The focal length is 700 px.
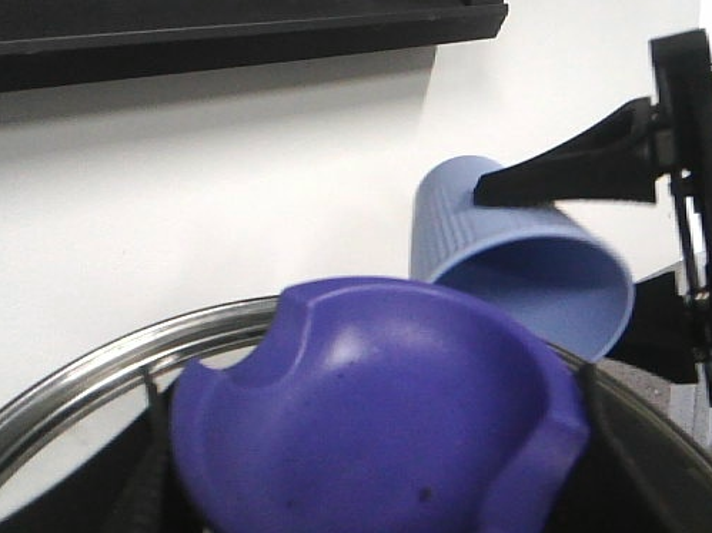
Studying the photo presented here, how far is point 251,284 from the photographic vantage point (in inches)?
19.77

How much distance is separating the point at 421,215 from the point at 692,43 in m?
0.135

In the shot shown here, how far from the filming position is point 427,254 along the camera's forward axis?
283mm

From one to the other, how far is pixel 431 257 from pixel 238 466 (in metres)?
0.188

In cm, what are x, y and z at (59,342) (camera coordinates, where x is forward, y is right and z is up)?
(43.8, -17.8, -4.5)

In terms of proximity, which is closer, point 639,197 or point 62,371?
point 62,371

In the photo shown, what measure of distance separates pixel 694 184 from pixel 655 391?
385 millimetres

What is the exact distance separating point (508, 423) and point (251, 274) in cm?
40.5

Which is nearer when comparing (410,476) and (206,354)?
(410,476)

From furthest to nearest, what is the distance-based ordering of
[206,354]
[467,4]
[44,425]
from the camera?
[467,4]
[206,354]
[44,425]

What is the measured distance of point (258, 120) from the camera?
1.535 ft

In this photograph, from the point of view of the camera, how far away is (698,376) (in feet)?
0.936

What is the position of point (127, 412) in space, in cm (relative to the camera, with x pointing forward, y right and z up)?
(9.6, -3.0, -1.9)

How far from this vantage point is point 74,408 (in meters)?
0.165

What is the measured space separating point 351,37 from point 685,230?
0.235m

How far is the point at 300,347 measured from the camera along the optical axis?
4.41 inches

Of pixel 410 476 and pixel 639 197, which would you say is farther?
pixel 639 197

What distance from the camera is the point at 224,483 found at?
0.091 meters

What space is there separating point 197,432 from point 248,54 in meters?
0.324

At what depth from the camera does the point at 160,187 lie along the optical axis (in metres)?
0.444

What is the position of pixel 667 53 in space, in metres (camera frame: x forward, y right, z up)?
(0.238, 0.108, 0.074)

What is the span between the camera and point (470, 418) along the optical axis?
0.109 metres

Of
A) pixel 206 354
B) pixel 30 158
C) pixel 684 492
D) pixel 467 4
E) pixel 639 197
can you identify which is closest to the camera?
pixel 684 492
